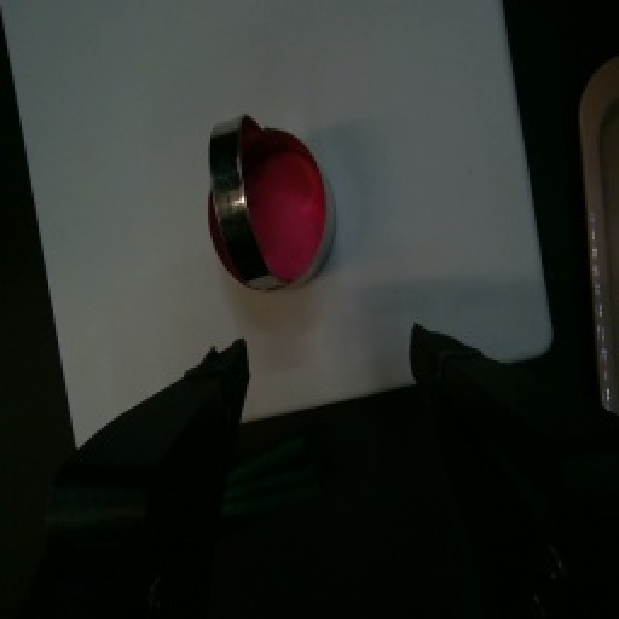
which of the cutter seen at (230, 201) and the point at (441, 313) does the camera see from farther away The point at (441, 313)
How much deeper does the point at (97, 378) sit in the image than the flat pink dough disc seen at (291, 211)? 4.0 centimeters
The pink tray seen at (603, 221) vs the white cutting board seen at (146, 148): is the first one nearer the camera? Yes
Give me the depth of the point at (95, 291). 22.9 centimeters
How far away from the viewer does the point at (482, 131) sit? 17.8 centimeters
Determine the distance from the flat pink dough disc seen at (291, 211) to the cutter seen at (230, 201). 6.1 centimeters
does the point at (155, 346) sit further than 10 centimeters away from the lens Yes
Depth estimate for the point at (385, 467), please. 19.4 centimeters
